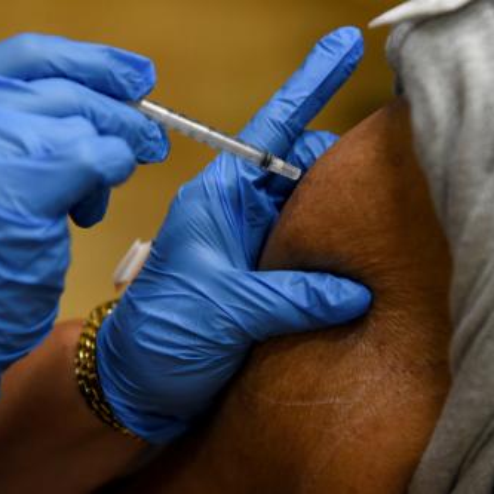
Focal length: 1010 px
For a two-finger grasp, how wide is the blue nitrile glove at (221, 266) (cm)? Around 8.0 cm
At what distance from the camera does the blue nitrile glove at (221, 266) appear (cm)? Around 39.8 cm
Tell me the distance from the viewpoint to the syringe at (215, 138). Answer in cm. Around 39.0 cm
